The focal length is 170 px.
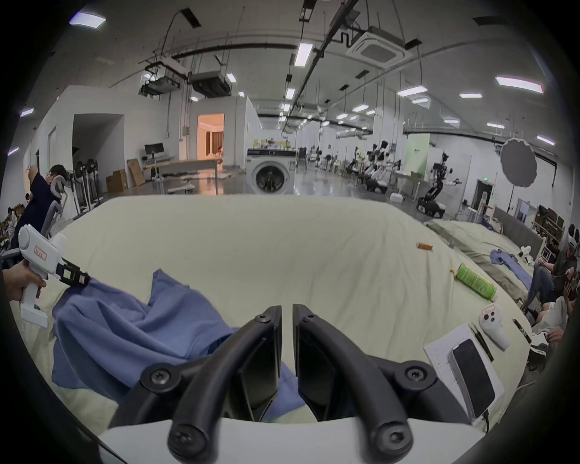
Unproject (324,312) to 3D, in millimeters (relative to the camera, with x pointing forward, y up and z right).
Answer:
(275, -140, 61)

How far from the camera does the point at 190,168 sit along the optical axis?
1.63m

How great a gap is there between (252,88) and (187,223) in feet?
31.31

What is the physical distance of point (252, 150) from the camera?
1801mm

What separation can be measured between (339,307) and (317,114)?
29.384 feet

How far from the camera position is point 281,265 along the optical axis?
0.38m

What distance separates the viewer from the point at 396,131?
524.5cm

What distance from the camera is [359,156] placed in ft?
23.14

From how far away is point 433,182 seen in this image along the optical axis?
2.96 metres

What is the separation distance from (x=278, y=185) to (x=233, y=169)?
4.66 metres

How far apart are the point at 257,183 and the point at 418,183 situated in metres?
4.57

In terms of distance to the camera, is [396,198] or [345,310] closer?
[345,310]

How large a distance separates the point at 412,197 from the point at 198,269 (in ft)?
19.48

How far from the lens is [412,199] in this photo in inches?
170.32

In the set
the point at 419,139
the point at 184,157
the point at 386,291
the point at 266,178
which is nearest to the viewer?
the point at 386,291

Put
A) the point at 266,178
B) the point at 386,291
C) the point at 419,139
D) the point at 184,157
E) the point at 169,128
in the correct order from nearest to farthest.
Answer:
1. the point at 386,291
2. the point at 266,178
3. the point at 419,139
4. the point at 169,128
5. the point at 184,157

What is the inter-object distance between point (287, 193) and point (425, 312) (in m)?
1.96

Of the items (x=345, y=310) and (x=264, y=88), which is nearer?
(x=345, y=310)

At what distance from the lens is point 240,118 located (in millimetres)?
5424

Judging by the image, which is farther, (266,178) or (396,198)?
(396,198)

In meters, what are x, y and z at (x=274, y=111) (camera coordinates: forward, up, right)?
(7.102, 5.957, -0.762)

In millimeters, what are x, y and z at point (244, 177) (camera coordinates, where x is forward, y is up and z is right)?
(5086, 1724, -1440)

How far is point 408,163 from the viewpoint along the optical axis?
4260 millimetres
